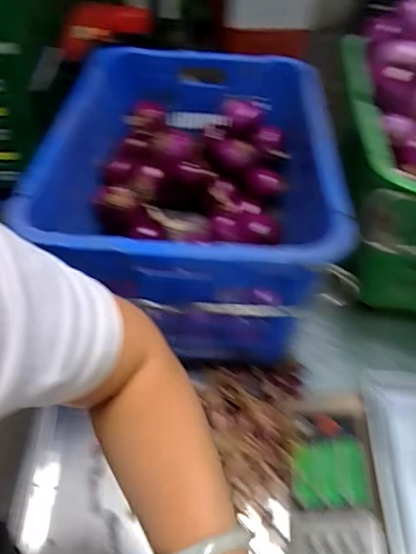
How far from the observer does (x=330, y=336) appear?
0.818 metres

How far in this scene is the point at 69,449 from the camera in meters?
0.654

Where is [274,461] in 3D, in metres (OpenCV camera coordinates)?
(0.089, 0.247, 0.649)

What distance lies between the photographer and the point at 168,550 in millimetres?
322

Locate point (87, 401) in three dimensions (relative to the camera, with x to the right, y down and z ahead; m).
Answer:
(-0.089, 0.091, 0.349)

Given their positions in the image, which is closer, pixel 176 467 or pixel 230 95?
pixel 176 467

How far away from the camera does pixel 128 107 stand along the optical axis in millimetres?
914

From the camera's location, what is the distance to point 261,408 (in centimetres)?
67.7

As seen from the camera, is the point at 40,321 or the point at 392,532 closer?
the point at 40,321

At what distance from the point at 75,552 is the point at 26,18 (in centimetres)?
140.0

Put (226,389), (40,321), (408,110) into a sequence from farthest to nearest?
(408,110) > (226,389) > (40,321)

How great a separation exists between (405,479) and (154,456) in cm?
38.6

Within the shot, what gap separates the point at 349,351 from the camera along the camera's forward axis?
82.1 cm

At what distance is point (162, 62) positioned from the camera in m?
0.896

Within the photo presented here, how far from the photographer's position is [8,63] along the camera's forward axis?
1.477 metres

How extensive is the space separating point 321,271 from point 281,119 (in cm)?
48.1

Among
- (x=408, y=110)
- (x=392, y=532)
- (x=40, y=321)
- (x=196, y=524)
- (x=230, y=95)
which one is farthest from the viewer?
(x=230, y=95)

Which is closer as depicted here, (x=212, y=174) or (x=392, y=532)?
(x=392, y=532)

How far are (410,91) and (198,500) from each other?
767mm

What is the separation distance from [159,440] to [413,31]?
84.2 cm

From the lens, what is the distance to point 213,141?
3.131 ft

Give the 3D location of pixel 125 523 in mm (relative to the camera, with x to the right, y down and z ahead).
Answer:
(-107, 315, 619)

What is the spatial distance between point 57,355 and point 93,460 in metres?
0.444
